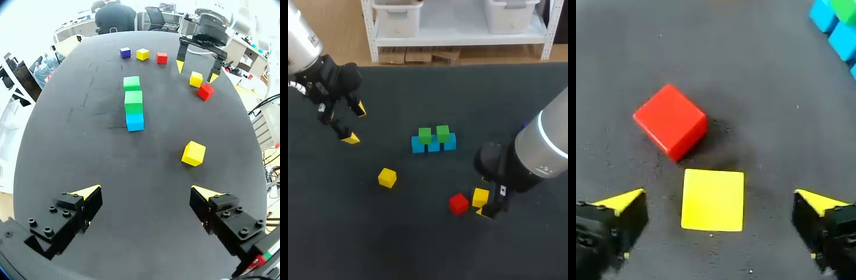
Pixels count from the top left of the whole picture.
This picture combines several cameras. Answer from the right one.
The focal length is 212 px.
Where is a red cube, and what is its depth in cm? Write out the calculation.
Position in the image: (669, 121)
Endpoints: (653, 140), (691, 102)
Span in the image = √((691 − 653)² + (140 − 102)²) = 54 px
Physical span ≈ 2.9 cm
Depth = focal length × physical span / span in the image = 212 × 2.9 / 54 = 11.4 cm
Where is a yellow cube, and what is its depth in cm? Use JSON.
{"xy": [711, 199], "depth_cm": 9.3}
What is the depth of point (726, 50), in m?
0.170
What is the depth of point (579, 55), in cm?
15.9
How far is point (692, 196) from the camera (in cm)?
9.3
